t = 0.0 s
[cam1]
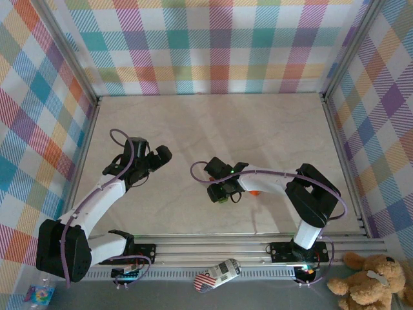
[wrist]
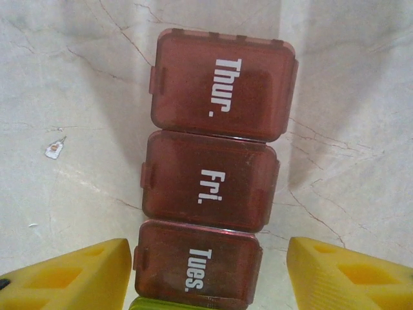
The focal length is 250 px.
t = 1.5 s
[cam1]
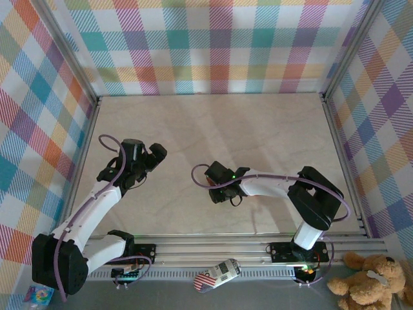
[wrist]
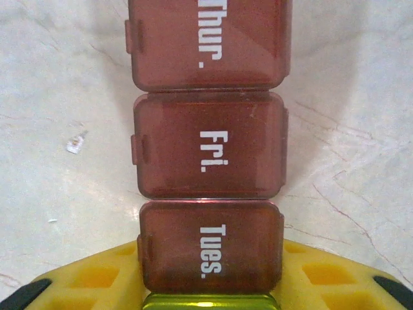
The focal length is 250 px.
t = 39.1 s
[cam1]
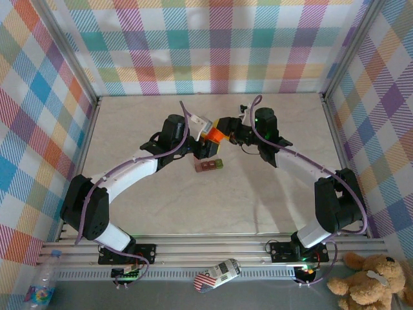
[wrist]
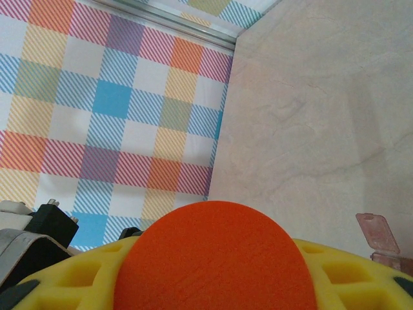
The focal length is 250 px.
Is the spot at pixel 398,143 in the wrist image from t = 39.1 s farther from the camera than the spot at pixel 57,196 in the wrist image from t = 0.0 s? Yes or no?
Yes
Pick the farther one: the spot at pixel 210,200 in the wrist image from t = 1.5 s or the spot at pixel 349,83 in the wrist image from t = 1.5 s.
The spot at pixel 349,83 in the wrist image from t = 1.5 s
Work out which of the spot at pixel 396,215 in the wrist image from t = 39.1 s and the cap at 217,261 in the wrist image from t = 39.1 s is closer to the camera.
The cap at 217,261 in the wrist image from t = 39.1 s
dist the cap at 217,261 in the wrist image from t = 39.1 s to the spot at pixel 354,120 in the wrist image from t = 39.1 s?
About 0.316 metres
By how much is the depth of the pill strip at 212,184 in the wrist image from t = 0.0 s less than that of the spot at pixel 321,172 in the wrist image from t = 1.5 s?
0.024 metres
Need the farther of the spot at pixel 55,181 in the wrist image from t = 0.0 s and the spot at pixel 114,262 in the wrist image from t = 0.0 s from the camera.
The spot at pixel 55,181 in the wrist image from t = 0.0 s
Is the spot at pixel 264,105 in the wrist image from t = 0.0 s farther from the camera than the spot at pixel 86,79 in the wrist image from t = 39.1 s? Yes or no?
No
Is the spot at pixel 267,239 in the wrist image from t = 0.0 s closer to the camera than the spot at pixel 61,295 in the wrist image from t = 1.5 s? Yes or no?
No
